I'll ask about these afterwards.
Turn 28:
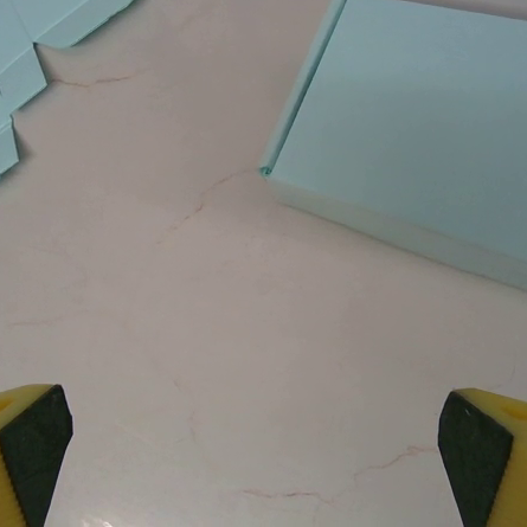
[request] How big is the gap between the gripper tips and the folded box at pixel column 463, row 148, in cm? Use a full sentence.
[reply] Measured at the fingertips, my distance to the folded box at pixel column 463, row 148 is 15 cm.
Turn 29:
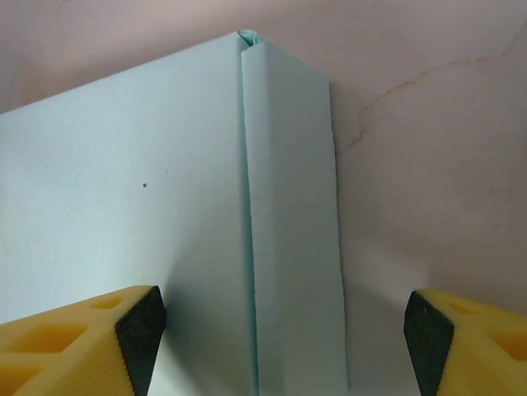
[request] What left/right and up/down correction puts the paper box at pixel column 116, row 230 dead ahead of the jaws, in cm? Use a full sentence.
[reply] Getting the TCP in line with the paper box at pixel column 116, row 230 takes 5 cm to the left and 1 cm up.
